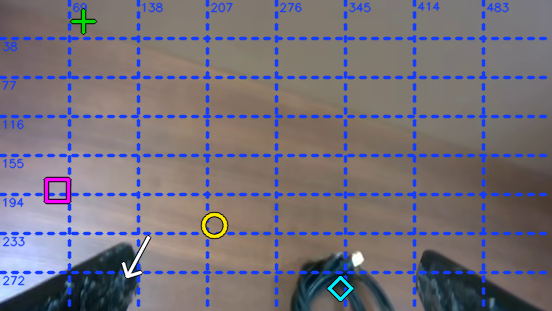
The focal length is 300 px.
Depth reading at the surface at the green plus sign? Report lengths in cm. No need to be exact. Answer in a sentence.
The photo places the surface at the green plus sign at a depth of 55 cm.
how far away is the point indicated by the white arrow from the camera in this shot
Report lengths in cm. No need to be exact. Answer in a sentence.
The camera is separated from the point indicated by the white arrow by 9 cm.
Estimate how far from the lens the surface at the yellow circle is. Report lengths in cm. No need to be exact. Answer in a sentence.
The surface at the yellow circle has a depth from the camera of 38 cm.
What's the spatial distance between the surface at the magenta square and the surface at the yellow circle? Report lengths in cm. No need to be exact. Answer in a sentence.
The segment joining the surface at the magenta square and the surface at the yellow circle has a length of 19 cm.
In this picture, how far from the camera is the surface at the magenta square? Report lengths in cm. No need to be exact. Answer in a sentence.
The distance from the camera to the surface at the magenta square comes out to 35 cm.
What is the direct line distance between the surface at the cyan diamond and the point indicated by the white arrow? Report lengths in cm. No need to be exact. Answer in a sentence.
In the real scene, the surface at the cyan diamond and the point indicated by the white arrow are separated by 35 cm, point to point.
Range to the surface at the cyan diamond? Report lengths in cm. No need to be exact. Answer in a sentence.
The surface at the cyan diamond lies at roughly 38 cm from the camera.
